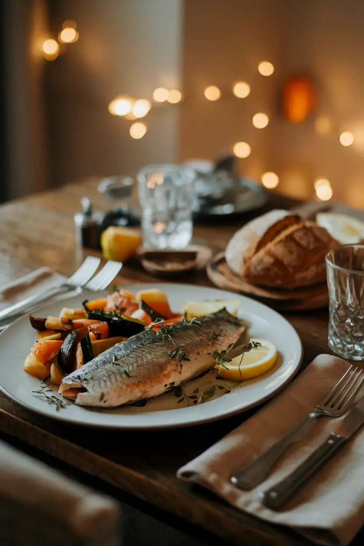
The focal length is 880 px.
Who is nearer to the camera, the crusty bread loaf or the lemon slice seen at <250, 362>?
Between the crusty bread loaf and the lemon slice seen at <250, 362>, the lens is nearest to the lemon slice.
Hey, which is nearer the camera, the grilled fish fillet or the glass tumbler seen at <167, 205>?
Weighing the grilled fish fillet against the glass tumbler seen at <167, 205> for camera distance, the nearer is the grilled fish fillet.
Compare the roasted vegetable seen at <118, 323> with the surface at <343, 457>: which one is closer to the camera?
Comparing the roasted vegetable seen at <118, 323> with the surface at <343, 457>, the nearer to the camera is the surface at <343, 457>.
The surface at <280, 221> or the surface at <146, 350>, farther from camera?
Given the surface at <280, 221> and the surface at <146, 350>, the farther one from the lens is the surface at <280, 221>.
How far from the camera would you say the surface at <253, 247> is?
From the viewpoint of this photo, the surface at <253, 247> is 101.5 centimeters away.
